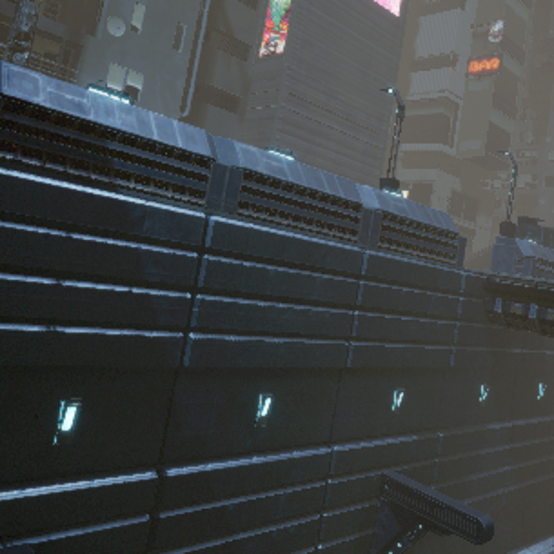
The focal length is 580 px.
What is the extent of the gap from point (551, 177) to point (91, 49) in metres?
58.9

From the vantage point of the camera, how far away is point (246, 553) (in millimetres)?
16126

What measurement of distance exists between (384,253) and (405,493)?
754 cm

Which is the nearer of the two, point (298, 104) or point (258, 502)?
point (258, 502)

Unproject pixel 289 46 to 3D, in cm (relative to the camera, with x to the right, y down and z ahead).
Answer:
(66, -1206, 2892)

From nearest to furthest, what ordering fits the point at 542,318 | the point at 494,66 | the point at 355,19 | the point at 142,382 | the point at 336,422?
the point at 142,382 → the point at 336,422 → the point at 542,318 → the point at 355,19 → the point at 494,66

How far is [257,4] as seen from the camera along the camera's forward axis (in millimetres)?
31453

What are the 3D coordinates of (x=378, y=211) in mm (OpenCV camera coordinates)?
(3295, -2211, 18730)

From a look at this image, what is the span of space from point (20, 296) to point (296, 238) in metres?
7.30

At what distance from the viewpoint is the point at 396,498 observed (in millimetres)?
19423

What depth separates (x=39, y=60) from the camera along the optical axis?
2330 cm

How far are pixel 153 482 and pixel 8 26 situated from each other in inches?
738

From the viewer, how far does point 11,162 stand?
1168 cm

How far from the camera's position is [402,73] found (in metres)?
58.3

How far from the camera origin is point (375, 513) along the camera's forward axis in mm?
19905

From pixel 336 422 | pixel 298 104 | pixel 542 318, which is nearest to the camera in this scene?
pixel 336 422

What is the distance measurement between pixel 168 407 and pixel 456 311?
1222 centimetres

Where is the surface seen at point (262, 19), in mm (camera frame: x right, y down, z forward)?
(-817, -14539, 31049)

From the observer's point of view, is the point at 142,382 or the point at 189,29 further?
the point at 189,29

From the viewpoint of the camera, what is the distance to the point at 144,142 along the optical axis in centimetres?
1287

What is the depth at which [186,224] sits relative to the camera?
43.7ft

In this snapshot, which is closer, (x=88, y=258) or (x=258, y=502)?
(x=88, y=258)

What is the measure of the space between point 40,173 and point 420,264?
42.6 ft
